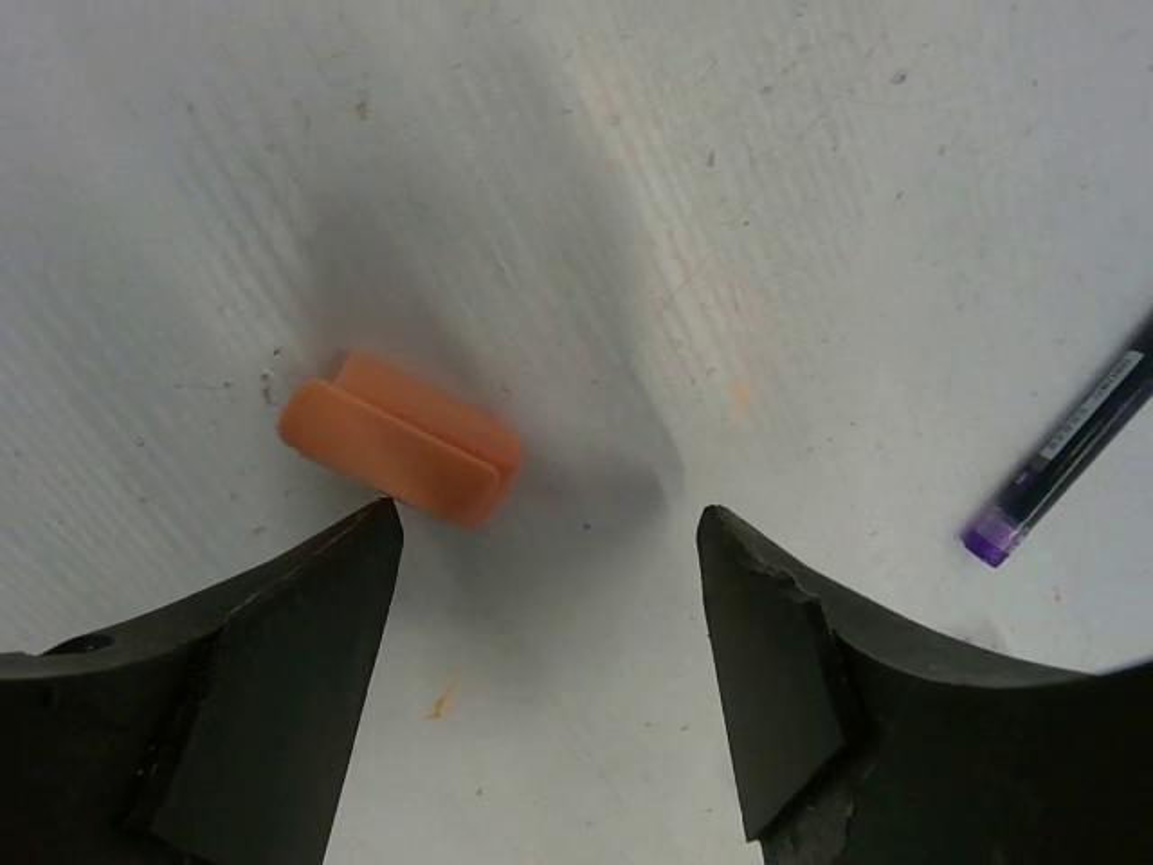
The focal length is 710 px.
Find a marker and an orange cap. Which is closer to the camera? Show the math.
Marker: at (1123, 391), depth ≈ 16.0 cm
Orange cap: at (373, 424), depth ≈ 13.4 cm
Compare the depths: 13.4 < 16.0
Closer: orange cap
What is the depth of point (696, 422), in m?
0.155
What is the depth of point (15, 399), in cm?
13.5
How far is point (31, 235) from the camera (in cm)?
12.4
